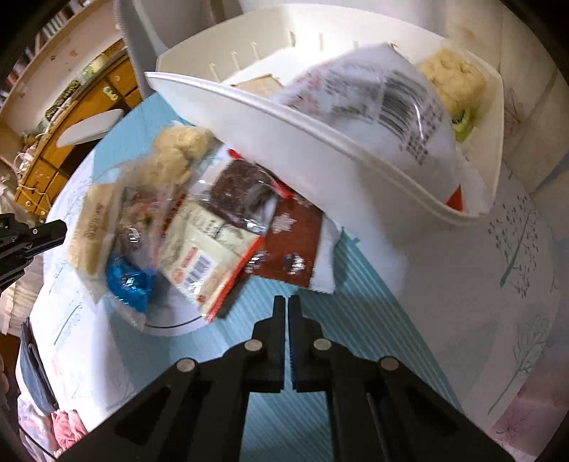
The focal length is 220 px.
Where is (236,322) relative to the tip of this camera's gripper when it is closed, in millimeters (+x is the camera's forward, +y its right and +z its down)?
(14, -35, 18)

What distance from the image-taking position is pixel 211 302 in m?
0.139

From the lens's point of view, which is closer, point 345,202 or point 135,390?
point 345,202

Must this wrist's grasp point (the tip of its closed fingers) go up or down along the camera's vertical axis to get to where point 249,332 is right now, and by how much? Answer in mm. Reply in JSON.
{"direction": "down", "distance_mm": 23}

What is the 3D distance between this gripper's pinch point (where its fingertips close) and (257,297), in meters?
0.026

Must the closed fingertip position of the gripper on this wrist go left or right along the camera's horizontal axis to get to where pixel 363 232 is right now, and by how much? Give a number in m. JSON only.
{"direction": "right", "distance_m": 0.047}

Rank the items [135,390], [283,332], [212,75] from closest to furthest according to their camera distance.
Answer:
1. [283,332]
2. [135,390]
3. [212,75]

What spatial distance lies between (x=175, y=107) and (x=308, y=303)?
0.249 metres

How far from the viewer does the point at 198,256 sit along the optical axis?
0.145 meters

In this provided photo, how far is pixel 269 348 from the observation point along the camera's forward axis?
0.247 feet

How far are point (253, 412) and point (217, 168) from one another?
0.669 feet

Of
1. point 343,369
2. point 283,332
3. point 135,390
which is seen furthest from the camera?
point 135,390

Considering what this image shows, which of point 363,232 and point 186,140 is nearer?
point 363,232

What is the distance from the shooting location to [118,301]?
16.3cm

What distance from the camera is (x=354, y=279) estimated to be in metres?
0.140

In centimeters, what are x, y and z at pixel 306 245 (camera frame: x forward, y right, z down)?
(14.0, 1.4, 0.0)

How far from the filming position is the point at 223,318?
0.145 metres

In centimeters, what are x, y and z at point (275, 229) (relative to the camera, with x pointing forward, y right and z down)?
(14.4, -0.7, -1.0)

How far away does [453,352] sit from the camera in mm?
110

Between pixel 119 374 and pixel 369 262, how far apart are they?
253mm

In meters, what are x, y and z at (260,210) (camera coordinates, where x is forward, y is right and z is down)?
(0.155, -0.018, -0.025)

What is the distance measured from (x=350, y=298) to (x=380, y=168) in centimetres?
9.6

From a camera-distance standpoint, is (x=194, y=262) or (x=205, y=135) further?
(x=205, y=135)

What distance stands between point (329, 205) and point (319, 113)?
62mm

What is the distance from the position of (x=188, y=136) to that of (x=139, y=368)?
0.716 feet

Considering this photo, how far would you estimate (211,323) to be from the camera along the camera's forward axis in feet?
0.475

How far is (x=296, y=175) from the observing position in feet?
0.421
